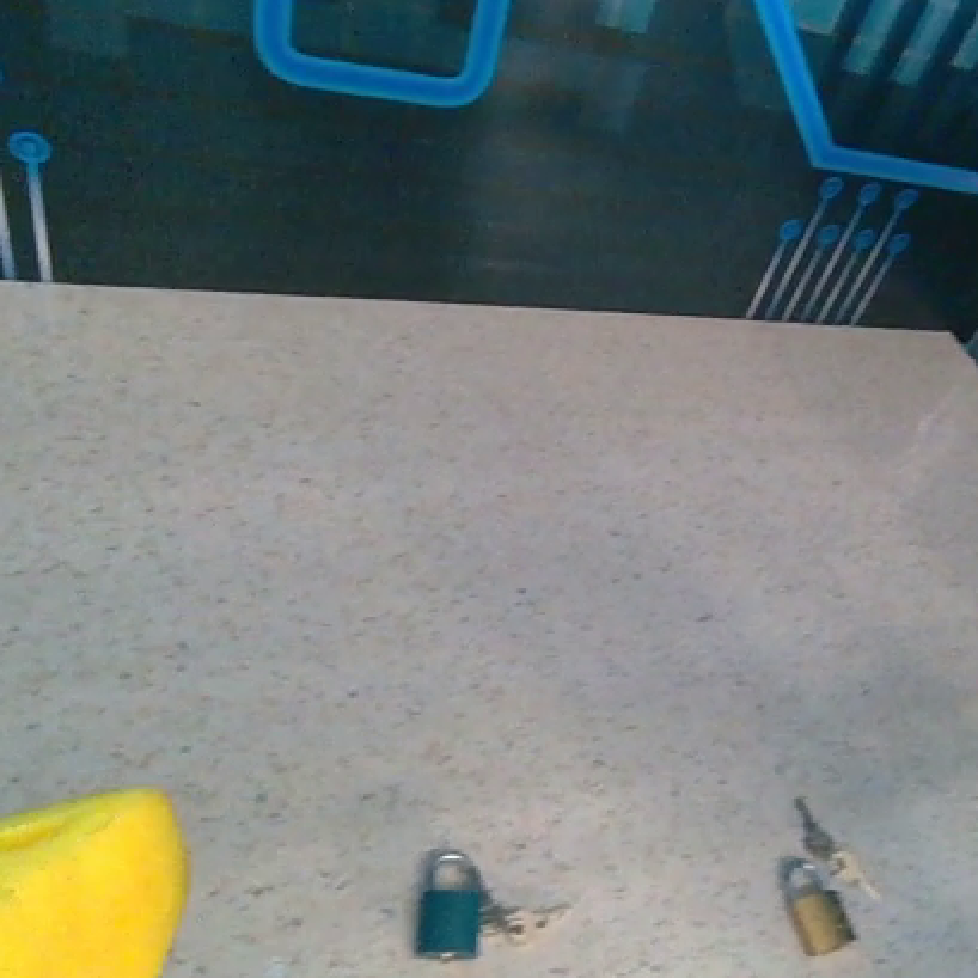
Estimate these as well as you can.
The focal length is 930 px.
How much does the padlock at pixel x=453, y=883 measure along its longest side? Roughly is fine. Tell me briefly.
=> Roughly 4 cm at its longest.
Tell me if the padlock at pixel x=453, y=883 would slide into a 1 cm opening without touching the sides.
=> No
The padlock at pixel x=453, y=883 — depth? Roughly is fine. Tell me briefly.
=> Its depth is about 39 cm.
